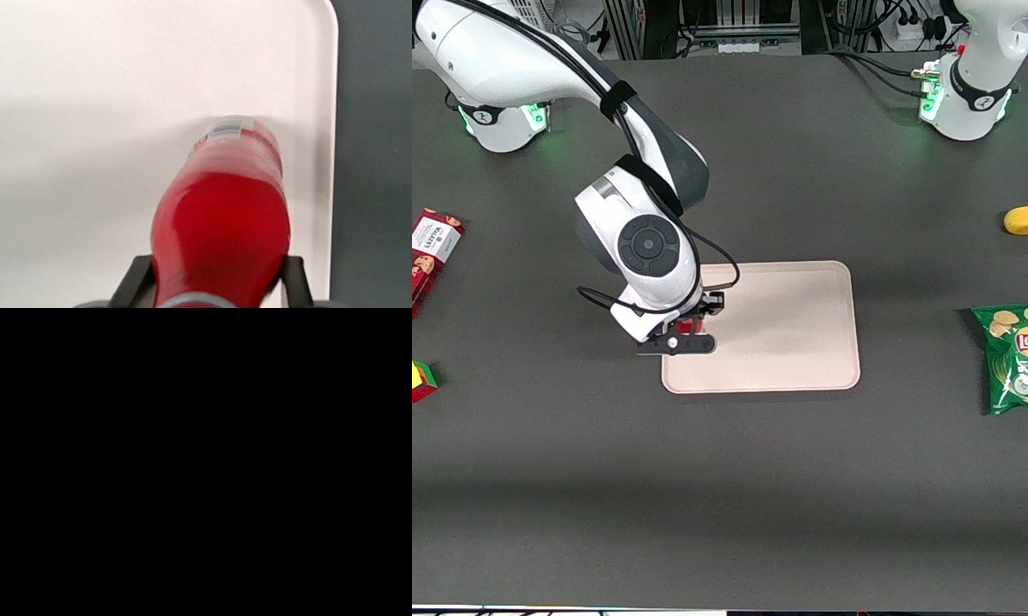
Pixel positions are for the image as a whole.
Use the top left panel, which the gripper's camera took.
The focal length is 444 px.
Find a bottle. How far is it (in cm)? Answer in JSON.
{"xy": [218, 230], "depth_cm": 13.8}
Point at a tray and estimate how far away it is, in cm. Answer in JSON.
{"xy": [40, 82], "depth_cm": 28.5}
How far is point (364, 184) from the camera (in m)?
0.306
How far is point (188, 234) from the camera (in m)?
0.138
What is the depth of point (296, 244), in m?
0.315
